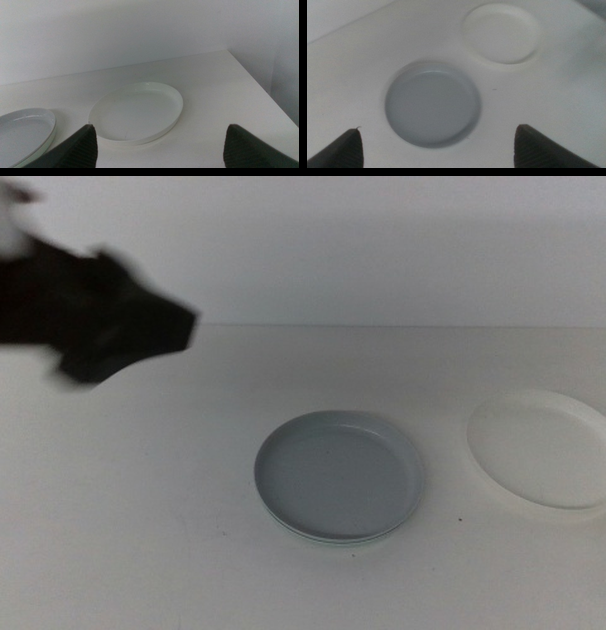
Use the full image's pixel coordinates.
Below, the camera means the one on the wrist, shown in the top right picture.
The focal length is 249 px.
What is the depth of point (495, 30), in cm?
61.3
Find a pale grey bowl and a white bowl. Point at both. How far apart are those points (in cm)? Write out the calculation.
Pale grey bowl: at (432, 103), depth ≈ 50.1 cm
White bowl: at (502, 33), depth ≈ 60.7 cm
Offset across the image ≈ 23.5 cm
Depth offset = 60.7 − 50.1 = 10.6 cm
Straight-line distance = √(offset across the image² + depth offset²) = √(23.5² + 10.6²) = 25.8 cm
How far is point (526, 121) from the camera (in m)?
0.486
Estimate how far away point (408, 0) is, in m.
0.669
